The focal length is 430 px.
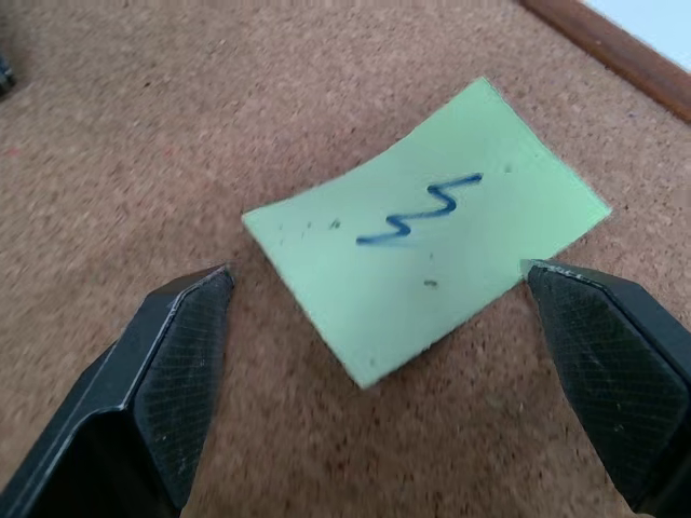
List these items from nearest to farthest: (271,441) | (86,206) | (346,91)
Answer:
(271,441), (86,206), (346,91)

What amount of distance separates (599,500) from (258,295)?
0.088 m

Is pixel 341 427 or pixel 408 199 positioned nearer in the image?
pixel 341 427

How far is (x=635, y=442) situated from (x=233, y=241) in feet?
0.308

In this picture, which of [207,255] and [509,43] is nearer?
[207,255]

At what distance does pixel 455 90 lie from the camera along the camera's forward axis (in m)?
0.139

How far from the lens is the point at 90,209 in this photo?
0.374 feet

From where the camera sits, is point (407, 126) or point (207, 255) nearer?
point (207, 255)

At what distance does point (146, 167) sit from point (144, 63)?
44 mm

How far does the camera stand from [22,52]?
0.139m

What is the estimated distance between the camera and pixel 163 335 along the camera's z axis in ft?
0.221

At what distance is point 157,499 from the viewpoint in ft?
0.213

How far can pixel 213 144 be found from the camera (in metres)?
0.125

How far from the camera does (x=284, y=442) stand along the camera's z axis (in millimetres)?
91

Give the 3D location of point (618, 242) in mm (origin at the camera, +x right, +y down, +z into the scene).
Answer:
(77, -4, 115)

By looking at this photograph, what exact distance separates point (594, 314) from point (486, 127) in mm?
74

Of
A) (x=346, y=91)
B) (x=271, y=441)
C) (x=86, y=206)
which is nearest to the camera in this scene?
(x=271, y=441)

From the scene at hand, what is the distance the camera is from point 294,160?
4.87 inches

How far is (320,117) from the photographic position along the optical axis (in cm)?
13.1

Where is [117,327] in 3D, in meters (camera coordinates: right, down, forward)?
(-0.053, 0.017, 0.100)

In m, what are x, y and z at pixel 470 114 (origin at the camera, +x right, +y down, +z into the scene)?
(0.041, -0.045, 0.132)

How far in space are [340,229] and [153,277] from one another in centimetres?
4.9

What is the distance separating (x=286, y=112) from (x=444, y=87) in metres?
0.053
